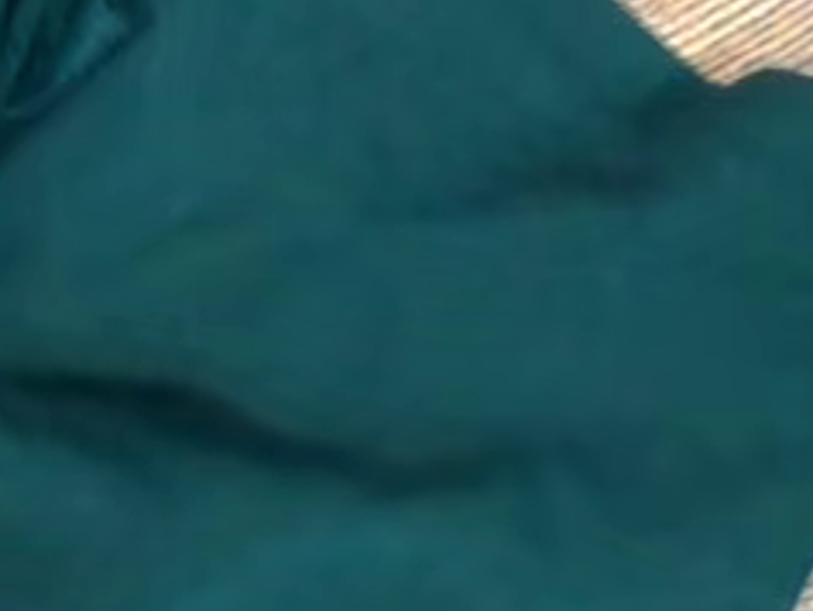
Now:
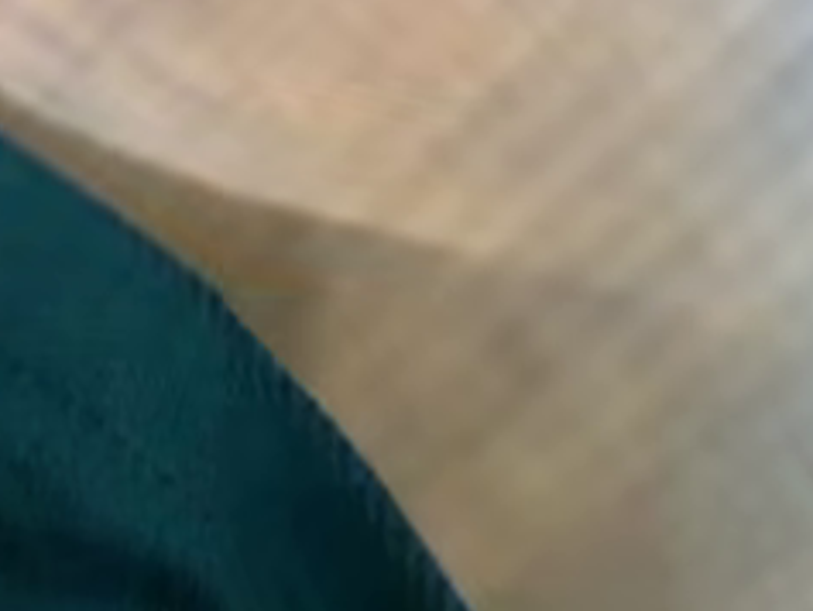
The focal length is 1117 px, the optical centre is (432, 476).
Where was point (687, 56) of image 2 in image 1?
out of view
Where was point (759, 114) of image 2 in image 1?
out of view
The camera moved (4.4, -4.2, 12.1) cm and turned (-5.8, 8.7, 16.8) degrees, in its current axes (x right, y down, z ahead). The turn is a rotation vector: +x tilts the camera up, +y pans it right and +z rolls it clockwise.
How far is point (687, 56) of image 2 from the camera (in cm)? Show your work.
Match in image 1: out of view, so can't triangulate
Estimated depth ~ 7.5 cm
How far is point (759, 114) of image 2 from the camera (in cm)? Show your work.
Match in image 1: out of view, so can't triangulate
Estimated depth ~ 7.7 cm
